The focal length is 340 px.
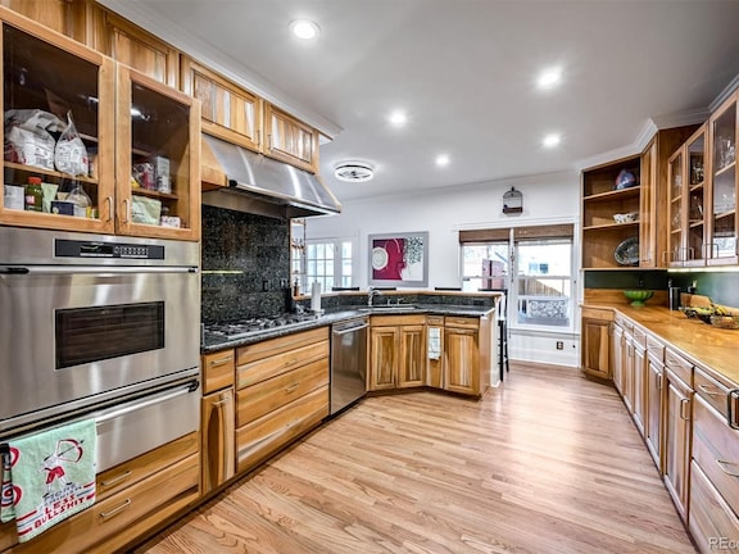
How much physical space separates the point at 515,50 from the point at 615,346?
127 inches

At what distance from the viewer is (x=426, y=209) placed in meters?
6.02

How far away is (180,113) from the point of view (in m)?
1.93

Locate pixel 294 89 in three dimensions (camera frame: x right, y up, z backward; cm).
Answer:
(-59, 150, -269)

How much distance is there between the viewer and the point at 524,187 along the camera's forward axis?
201 inches

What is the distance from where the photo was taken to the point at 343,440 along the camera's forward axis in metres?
2.67

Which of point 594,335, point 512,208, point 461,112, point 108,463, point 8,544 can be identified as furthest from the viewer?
point 512,208

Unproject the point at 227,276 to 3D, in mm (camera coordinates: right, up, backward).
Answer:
(-1150, 6, -2780)

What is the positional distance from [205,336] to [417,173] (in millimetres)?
3854

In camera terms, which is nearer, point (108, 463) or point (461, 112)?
point (108, 463)

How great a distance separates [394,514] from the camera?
1845 mm

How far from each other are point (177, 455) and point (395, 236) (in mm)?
5060

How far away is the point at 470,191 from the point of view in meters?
5.58

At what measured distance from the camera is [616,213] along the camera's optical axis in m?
4.31

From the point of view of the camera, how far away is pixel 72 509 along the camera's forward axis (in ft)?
4.57

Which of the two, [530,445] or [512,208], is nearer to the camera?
[530,445]

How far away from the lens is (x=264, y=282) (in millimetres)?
3090

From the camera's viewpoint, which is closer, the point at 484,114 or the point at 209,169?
the point at 209,169

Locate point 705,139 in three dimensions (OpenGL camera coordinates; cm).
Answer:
(262, 108, -252)

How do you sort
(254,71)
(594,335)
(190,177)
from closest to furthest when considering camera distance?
(190,177) < (254,71) < (594,335)

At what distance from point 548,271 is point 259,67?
459cm

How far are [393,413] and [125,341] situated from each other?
2301 millimetres

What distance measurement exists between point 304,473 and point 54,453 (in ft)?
4.40
